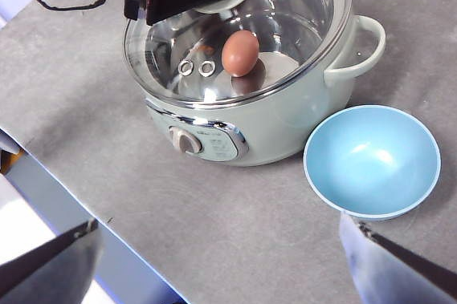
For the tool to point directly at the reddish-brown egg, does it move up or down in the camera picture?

Up.

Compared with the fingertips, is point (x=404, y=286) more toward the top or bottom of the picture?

Bottom.

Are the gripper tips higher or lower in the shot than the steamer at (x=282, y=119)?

Lower.

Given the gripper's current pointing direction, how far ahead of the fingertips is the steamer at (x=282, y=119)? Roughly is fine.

218 mm.

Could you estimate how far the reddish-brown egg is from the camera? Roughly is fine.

414 mm.

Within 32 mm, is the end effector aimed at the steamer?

No.

